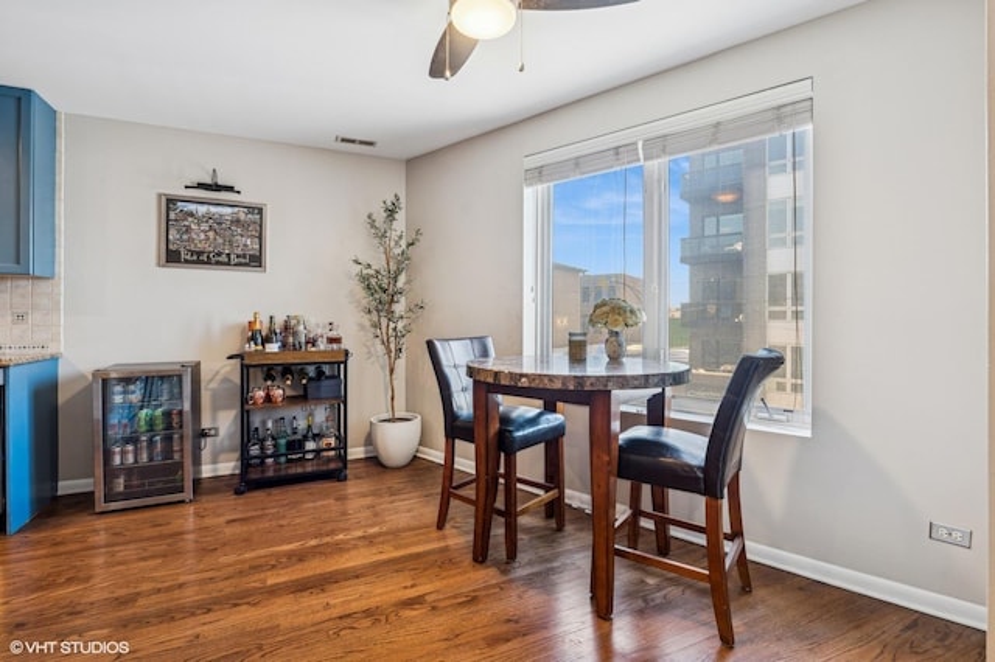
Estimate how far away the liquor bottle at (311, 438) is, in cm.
405.1
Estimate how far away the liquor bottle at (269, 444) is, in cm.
389.3
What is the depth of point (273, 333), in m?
3.906
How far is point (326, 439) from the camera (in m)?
4.057
